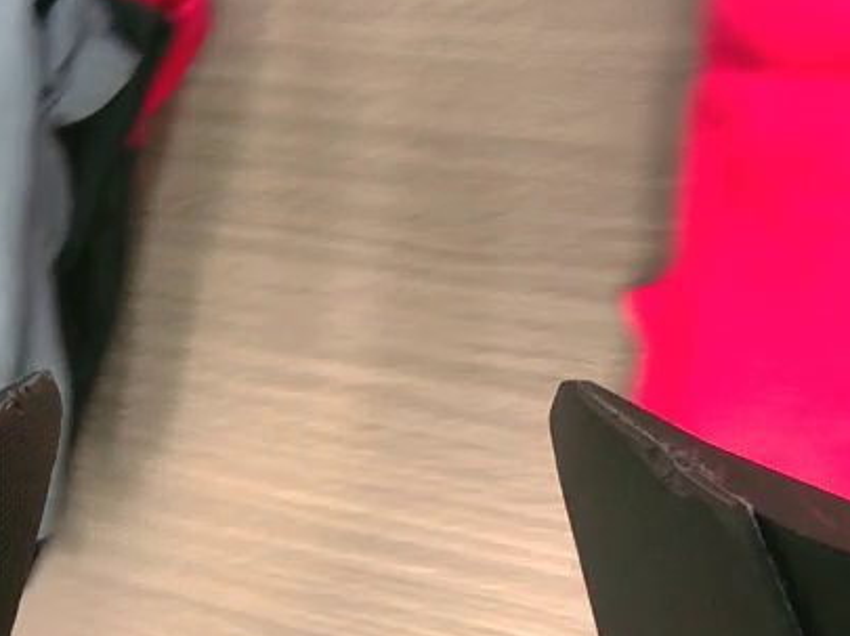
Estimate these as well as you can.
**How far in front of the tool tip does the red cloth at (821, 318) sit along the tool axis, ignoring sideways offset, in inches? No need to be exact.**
2 inches.

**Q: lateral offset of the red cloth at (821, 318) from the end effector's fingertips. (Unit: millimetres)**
Right by 129 millimetres.

